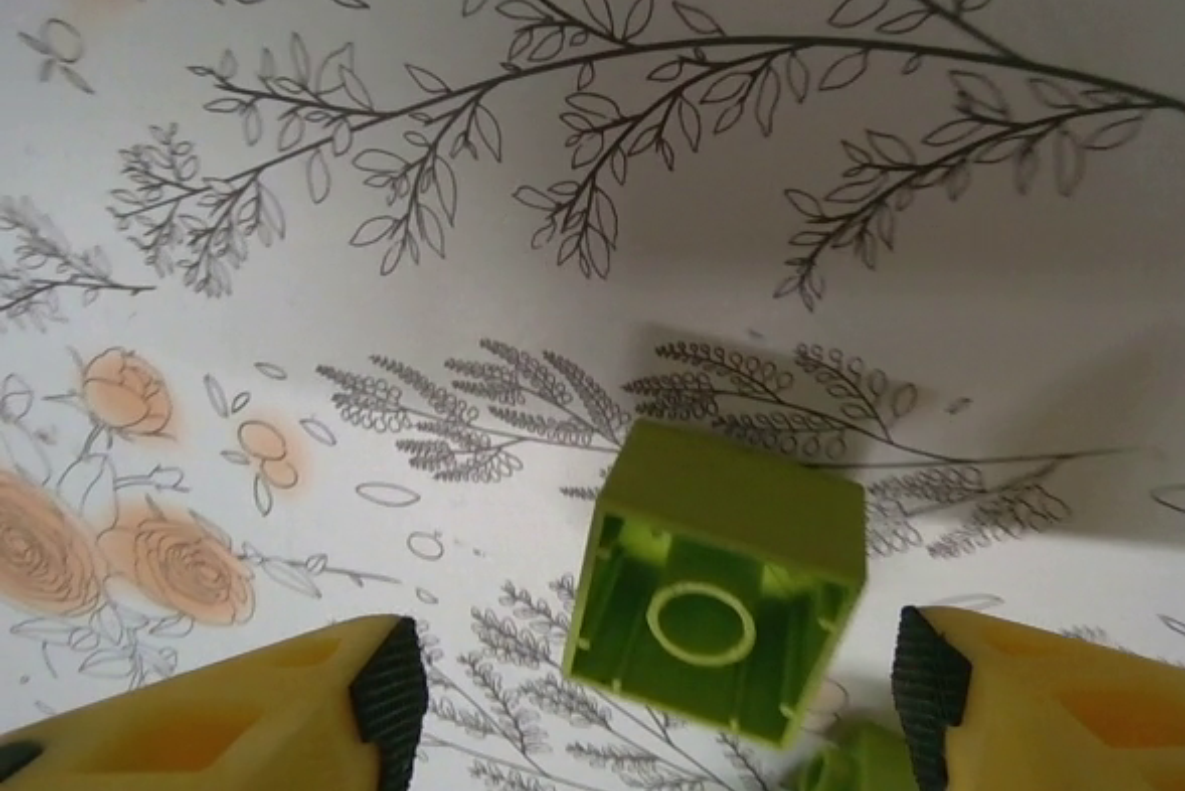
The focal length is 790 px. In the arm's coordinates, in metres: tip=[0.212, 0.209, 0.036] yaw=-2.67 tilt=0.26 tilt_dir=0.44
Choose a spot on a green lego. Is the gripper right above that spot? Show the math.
Green lego: at (727, 550)
Going straight down, the gripper lands at: (675, 597)
Gap right in the image ~ 0.006 m
Gap up in the image ~ 0.005 m
Image right, in the arm's axes = (cos(yaw), sin(yaw)) = (cos(-2.67), sin(-2.67)) = (-0.891, -0.454)
Image up, in the arm's axes = (-sin(yaw), cos(yaw)) = (0.454, -0.891)
Move = gap right * image right + gap up * image up = 0.006 * (-0.891, -0.454) + 0.005 * (0.454, -0.891) = (-0.003, -0.007) m
Goal = tip + move = (0.212, 0.209) + (-0.003, -0.007) = (0.209, 0.202) m
Distance to move = sqrt((-0.003)**2 + (-0.007)**2) = 0.008 m
Lined up (within 0.02 m)? 0.008 < 0.02, so yes
